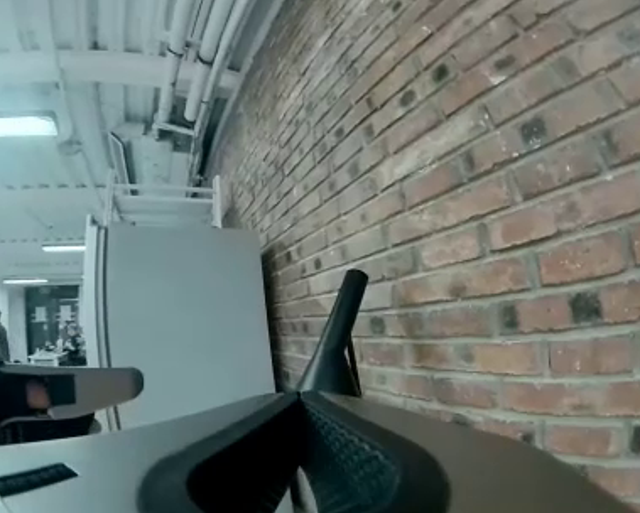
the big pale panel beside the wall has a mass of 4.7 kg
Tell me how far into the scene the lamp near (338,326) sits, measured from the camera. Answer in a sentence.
The camera sees the lamp near (338,326) at a depth of 40 centimetres.
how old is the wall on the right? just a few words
can't tell from a photo
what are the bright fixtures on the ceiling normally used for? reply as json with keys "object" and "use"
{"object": "ceiling light", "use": "lighting up the room"}
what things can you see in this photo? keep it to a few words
brick wall, pale panel, ceiling pipes, lights, gripper parts
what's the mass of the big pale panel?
the big pale panel has a mass of 4.7 kg.
